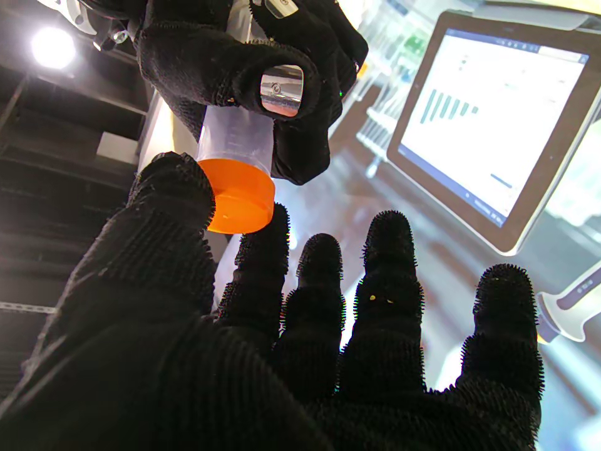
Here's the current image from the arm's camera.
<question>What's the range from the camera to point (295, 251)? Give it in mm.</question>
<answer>1050 millimetres.</answer>
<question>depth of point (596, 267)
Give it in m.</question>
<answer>Close to 0.504 metres.</answer>
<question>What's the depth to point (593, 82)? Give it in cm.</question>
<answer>Approximately 56.0 centimetres.</answer>
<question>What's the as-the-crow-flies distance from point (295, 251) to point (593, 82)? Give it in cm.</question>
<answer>About 76.4 centimetres, straight-line.</answer>
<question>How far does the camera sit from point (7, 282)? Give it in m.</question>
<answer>2.523 metres, roughly.</answer>
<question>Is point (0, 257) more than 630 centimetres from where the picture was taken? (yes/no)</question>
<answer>no</answer>
